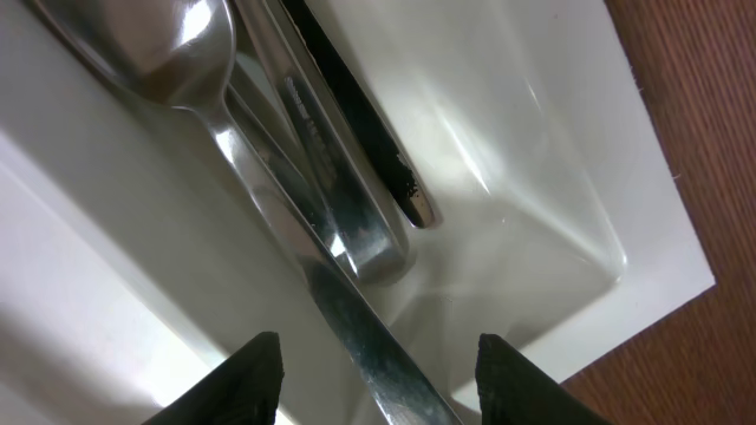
How far must the fingertips go to be at the spoon located at (x=156, y=43) in centimetres? Tell me briefly.

About 9.1 centimetres.

